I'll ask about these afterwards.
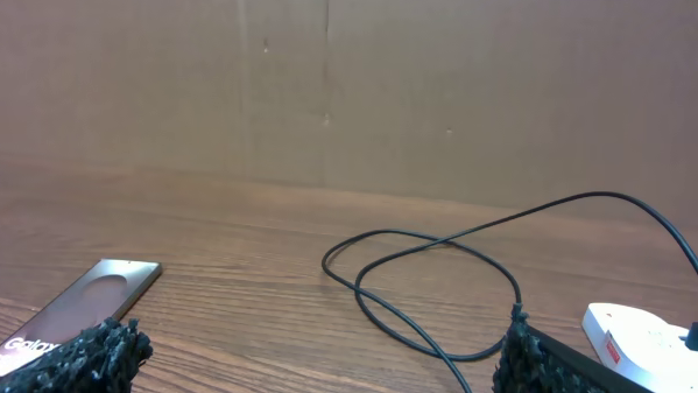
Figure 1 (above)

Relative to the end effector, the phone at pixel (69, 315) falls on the left.
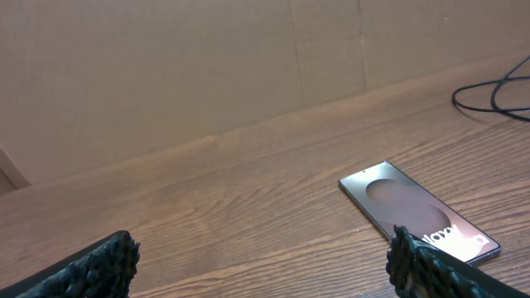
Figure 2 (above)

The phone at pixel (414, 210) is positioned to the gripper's right.
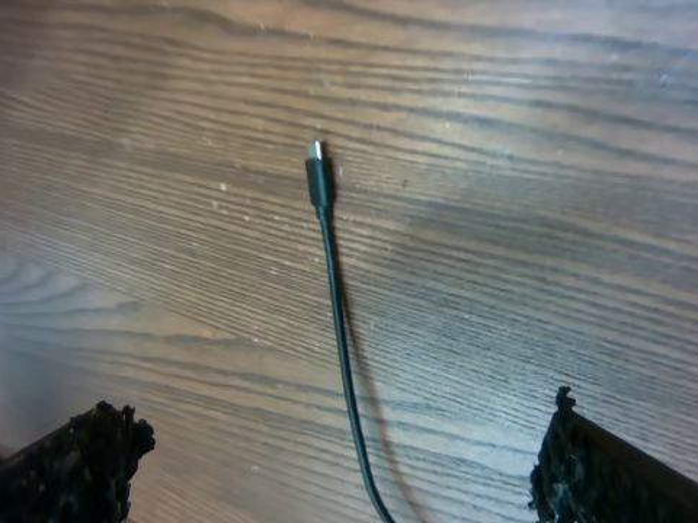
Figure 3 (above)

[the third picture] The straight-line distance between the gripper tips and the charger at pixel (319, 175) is 12.8 cm.
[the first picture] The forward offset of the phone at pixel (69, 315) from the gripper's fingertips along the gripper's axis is 20.5 cm.
